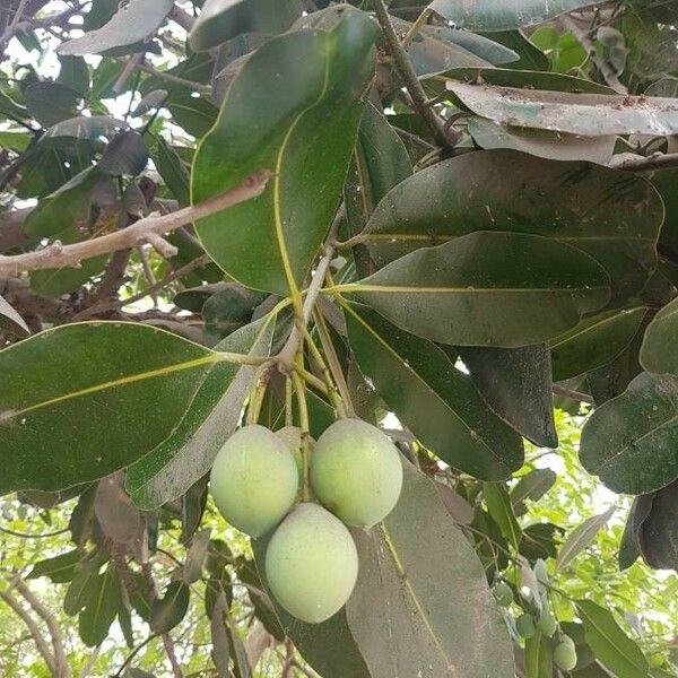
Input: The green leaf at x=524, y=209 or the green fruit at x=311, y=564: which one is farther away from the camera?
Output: green leaf
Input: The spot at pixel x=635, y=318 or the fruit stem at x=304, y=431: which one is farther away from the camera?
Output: spot at pixel x=635, y=318
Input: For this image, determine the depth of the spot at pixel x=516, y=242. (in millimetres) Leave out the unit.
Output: 439
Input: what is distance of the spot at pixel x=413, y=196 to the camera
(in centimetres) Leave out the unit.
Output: 46.8
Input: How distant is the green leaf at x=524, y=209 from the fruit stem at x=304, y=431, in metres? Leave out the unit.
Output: 0.119
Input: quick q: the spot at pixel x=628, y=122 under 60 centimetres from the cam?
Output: yes
